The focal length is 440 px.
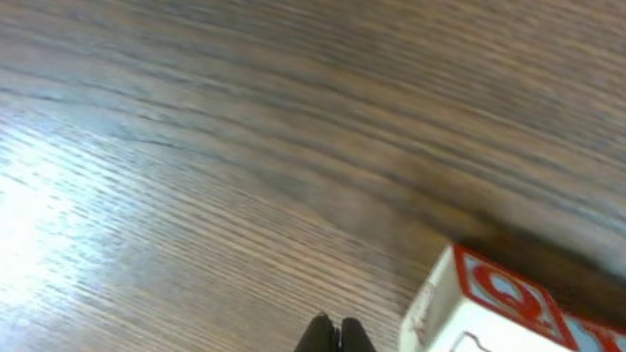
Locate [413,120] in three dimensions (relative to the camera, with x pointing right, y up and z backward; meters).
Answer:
(0.027, 0.015, -0.114)

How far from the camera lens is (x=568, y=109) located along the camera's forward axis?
0.344 feet

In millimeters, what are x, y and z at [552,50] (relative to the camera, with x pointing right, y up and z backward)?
(58, 30, -103)

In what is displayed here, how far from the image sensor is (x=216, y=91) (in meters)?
0.125

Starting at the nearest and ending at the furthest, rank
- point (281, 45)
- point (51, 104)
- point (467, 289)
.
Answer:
point (467, 289) → point (281, 45) → point (51, 104)

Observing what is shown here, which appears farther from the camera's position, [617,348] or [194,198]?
[194,198]

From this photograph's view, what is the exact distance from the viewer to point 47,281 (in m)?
0.156

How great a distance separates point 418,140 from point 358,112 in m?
0.018

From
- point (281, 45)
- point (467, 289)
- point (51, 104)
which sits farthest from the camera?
point (51, 104)

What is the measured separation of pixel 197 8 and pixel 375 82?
52mm

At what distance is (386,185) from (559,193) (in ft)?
0.147

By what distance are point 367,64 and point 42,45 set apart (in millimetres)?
97

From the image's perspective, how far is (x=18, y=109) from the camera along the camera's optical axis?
0.141 meters

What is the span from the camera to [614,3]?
9.7cm

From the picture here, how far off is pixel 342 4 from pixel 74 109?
0.087 m

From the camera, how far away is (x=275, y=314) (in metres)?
0.139

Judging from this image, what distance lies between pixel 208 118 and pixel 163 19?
0.096 feet

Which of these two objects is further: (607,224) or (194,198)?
(194,198)

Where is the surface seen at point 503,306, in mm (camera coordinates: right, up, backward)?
(43, -29, -96)

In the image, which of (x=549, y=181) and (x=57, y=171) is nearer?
(x=549, y=181)

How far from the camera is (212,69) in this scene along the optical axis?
12.3 cm

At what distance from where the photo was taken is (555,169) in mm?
109

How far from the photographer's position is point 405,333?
120 mm
